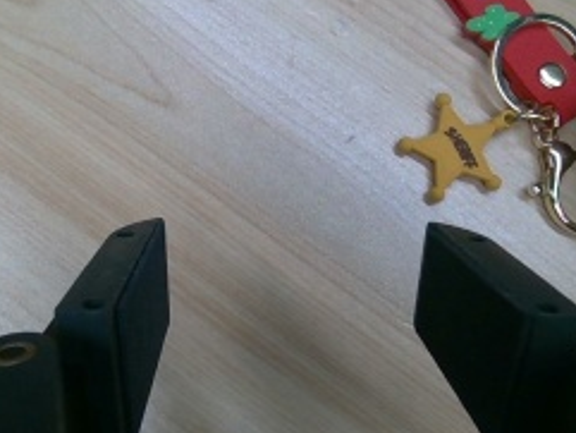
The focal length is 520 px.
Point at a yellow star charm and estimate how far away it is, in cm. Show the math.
Pixel: (452, 147)
Opposite edges: (400, 138), (486, 161)
Size in pixels = √((486 − 400)² + (161 − 138)²) = 89 px
True size ≈ 2.4 cm
Depth = focal length × true size / size in pixels = 520 × 2.4 / 89 = 14.0 cm
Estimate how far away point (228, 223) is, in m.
0.139
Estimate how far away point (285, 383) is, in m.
0.135
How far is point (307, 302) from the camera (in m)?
0.138
